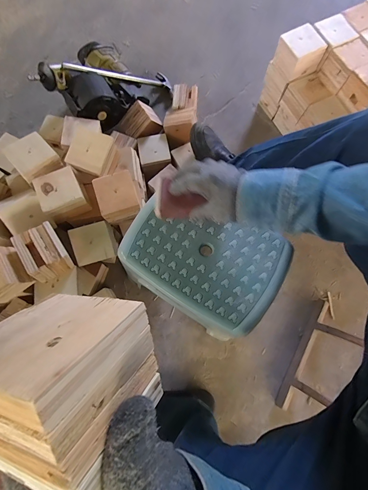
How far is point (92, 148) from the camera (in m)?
0.633
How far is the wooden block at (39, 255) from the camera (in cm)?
60.3
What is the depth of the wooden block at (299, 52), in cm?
75.9
